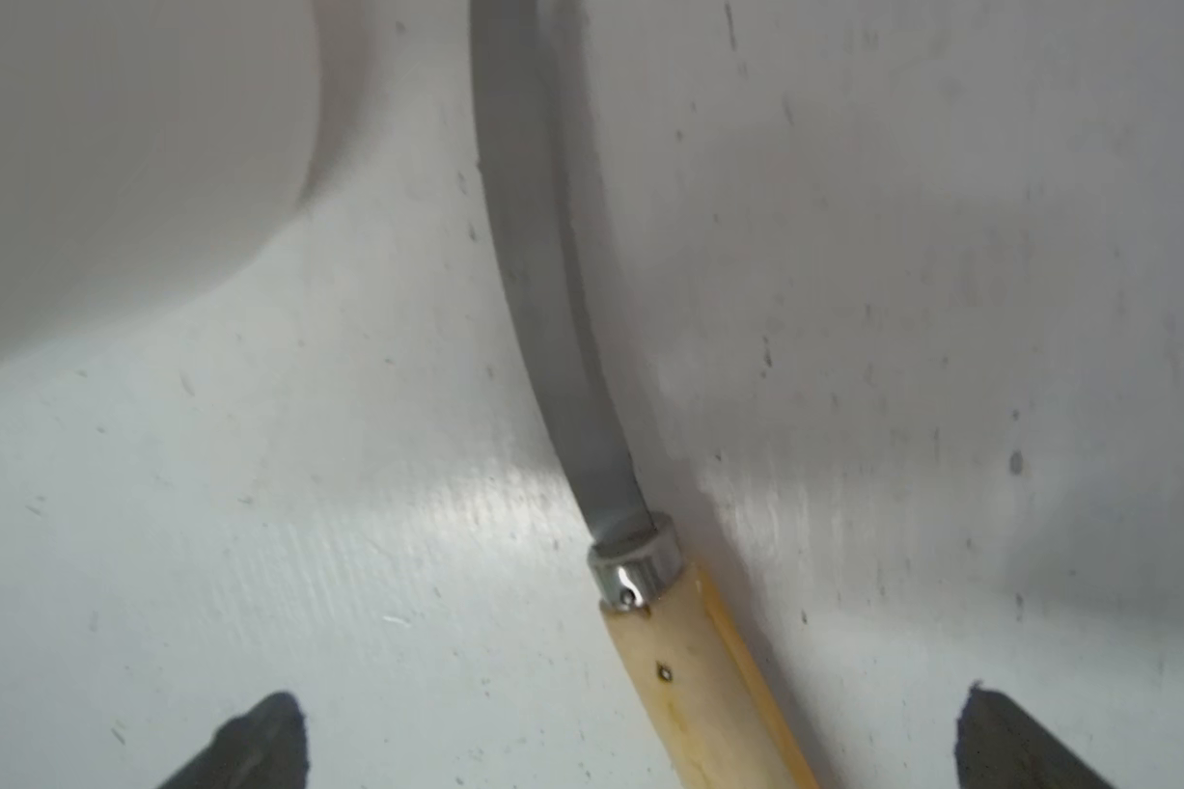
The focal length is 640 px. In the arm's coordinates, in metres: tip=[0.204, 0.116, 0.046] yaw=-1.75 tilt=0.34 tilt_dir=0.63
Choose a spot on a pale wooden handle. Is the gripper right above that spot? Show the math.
Pale wooden handle: pixel (746, 777)
Where the gripper would land: (617, 649)
Gap right in the image ≈ 0.022 m
Gap up in the image ≈ -0.018 m
Image right, in the arm's axes = (cos(yaw), sin(yaw)) = (cos(-1.75), sin(-1.75)) = (-0.178, -0.984)
Image up, in the arm's axes = (-sin(yaw), cos(yaw)) = (0.984, -0.178)
Move = gap right × image right + gap up × image up = 0.022 × (-0.178, -0.984) + (-0.018) × (0.984, -0.178) = (-0.022, -0.018) m
Target = tip + move = (0.204, 0.116) + (-0.022, -0.018) = (0.182, 0.098) m
Distance to move = √((-0.022)² + (-0.018)²) = 0.028 m
Lined up (within 0.02 m)? 0.028 ≥ 0.02, so no
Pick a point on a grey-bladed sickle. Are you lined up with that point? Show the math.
Grey-bladed sickle: pixel (540, 275)
Where the gripper would land: (617, 649)
Gap right in the image ≈ -0.017 m
Gap up in the image ≈ 0.057 m
Image right, in the arm's axes = (cos(yaw), sin(yaw)) = (cos(-1.75), sin(-1.75)) = (-0.178, -0.984)
Image up, in the arm's axes = (-sin(yaw), cos(yaw)) = (0.984, -0.178)
Move = gap right × image right + gap up × image up = -0.017 × (-0.178, -0.984) + 0.057 × (0.984, -0.178) = (0.059, 0.007) m
Target = tip + move = (0.204, 0.116) + (0.059, 0.007) = (0.263, 0.123) m
Distance to move = √(0.059² + 0.007²) = 0.059 m
Lined up (within 0.02 m)? 0.059 ≥ 0.02, so no
